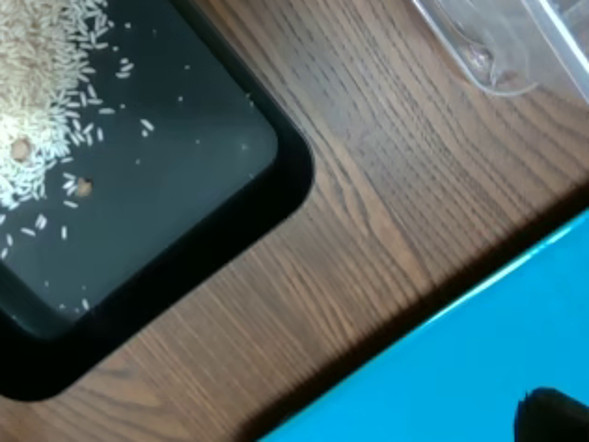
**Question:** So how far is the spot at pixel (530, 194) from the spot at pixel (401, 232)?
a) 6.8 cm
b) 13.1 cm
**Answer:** a)

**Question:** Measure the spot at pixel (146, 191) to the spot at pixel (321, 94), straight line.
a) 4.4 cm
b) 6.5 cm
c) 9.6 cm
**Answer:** c)

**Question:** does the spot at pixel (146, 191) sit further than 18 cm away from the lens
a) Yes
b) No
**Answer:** a)

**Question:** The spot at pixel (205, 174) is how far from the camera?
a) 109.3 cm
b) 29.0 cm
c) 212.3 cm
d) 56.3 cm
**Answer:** b)

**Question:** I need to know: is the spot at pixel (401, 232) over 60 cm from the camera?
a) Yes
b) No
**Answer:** b)

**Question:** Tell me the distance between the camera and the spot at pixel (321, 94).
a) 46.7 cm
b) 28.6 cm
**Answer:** b)

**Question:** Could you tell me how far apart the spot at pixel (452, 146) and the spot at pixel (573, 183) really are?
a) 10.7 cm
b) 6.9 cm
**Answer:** b)

